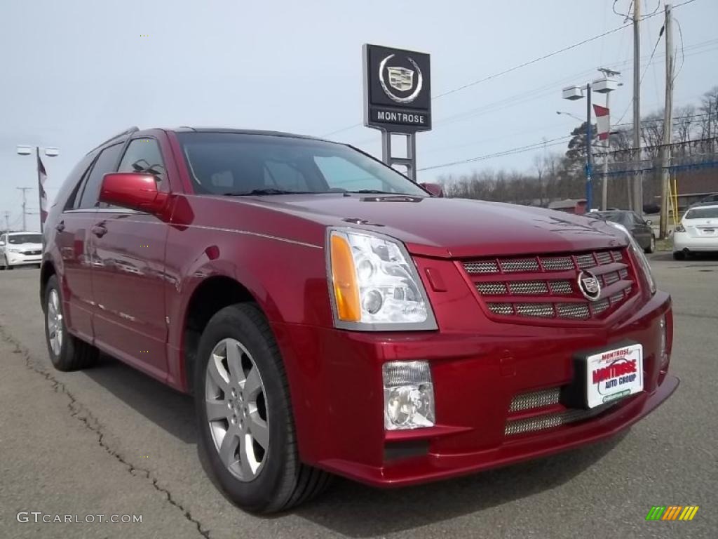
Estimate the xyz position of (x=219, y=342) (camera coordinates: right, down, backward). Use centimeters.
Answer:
(-58, 31, -268)

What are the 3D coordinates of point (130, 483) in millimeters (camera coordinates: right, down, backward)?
(-1032, 966, -2904)

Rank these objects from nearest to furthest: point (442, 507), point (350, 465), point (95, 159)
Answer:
point (350, 465), point (442, 507), point (95, 159)

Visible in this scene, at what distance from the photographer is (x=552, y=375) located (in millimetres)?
2232

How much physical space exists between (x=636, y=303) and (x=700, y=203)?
19.1 m

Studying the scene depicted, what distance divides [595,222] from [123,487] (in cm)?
251

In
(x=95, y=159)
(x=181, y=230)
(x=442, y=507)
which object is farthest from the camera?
(x=95, y=159)

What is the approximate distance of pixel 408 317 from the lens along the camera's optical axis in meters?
2.13

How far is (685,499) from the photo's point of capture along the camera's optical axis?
8.29 ft

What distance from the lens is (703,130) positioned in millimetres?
51312

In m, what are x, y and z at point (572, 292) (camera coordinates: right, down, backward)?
(0.80, 0.08, -2.39)

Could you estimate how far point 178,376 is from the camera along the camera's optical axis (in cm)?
309

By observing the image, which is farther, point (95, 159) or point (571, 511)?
point (95, 159)

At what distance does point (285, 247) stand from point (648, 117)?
50.9 m

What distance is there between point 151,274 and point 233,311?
87cm

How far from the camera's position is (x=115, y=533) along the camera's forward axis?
96.2 inches

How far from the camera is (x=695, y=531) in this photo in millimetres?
2285

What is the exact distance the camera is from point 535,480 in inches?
107

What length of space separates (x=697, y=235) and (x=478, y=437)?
48.8 feet

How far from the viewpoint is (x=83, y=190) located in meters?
4.91

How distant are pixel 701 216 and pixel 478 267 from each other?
1496 centimetres

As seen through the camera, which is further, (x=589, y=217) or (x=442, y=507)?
(x=589, y=217)
